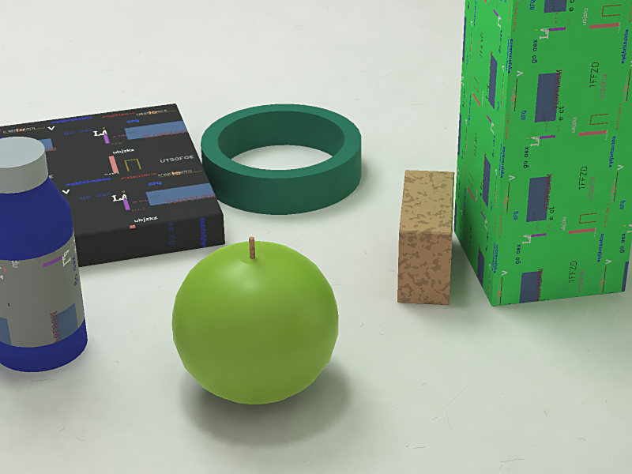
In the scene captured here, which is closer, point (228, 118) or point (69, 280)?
point (69, 280)

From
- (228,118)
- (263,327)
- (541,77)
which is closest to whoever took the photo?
(263,327)

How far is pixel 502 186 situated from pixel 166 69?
36.4 centimetres

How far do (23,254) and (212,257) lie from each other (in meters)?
0.09

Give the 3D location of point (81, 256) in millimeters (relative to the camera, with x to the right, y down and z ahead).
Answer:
(-126, 10, 698)

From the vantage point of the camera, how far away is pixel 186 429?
58.7 centimetres

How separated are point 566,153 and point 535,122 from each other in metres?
0.03

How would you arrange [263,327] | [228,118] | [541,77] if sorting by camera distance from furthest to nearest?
[228,118], [541,77], [263,327]

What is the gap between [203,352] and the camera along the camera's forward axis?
56.7 centimetres

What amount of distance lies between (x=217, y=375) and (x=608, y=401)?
0.595 feet

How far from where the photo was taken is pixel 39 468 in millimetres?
566

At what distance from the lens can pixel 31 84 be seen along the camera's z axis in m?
0.90

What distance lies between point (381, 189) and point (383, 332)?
0.14 meters

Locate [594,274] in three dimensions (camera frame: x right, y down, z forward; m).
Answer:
(0.143, 0.019, 0.665)

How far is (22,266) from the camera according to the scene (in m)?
0.59

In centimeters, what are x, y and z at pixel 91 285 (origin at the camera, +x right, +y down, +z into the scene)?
(-11.9, 2.6, 68.7)

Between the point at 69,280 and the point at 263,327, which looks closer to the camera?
the point at 263,327

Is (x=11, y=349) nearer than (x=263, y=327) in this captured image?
No

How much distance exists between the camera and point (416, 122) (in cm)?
84.3

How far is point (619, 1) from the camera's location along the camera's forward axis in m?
0.59

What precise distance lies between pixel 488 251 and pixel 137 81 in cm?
34.2

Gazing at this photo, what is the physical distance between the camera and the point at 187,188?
0.73 m

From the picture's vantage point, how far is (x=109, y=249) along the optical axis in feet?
2.30
